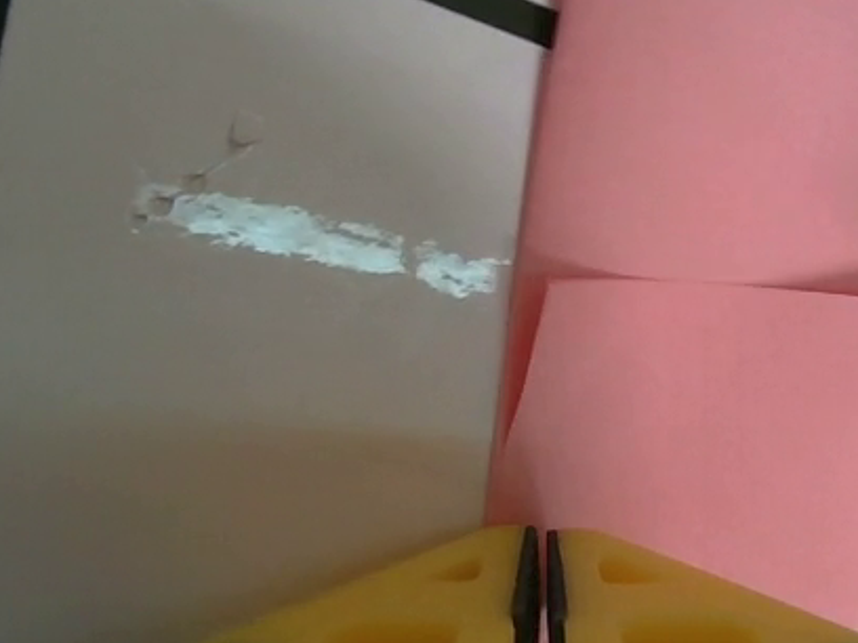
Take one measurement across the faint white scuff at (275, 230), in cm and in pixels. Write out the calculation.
Actual size ≈ 3.5 cm
Edges: (135, 200), (497, 278)
Size in the image = √((497 − 135)² + (278 − 200)²) = 370 px
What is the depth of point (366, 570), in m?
0.084
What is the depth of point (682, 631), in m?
0.072
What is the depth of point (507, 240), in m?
0.088
